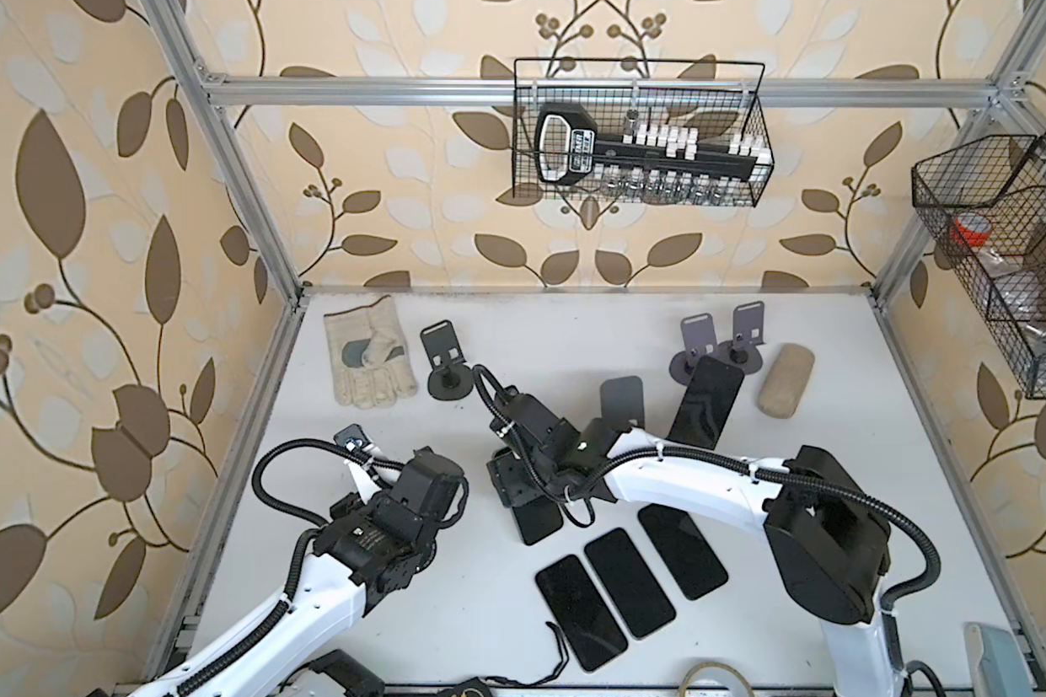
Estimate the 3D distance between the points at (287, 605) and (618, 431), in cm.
34.4
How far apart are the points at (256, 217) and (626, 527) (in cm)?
83.2
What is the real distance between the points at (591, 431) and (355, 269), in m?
0.749
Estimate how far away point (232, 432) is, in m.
1.082
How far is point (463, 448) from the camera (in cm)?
77.2
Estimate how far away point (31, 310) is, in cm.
65.7
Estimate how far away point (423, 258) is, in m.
1.210
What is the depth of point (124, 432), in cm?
79.9
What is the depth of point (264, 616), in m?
0.498
